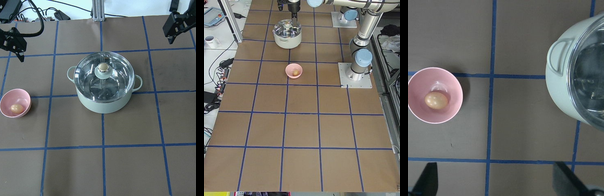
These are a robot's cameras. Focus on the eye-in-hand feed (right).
Operator: How far does the camera sit from the egg at (436,100) (cm)? Digits only.
Robot: 46.3
Operator: In the image from the wrist camera, what shift lines the gripper up on the egg at (436,100) (cm)? Digits only. Use signs: + is right and down.
Robot: [-11.8, -2.0]
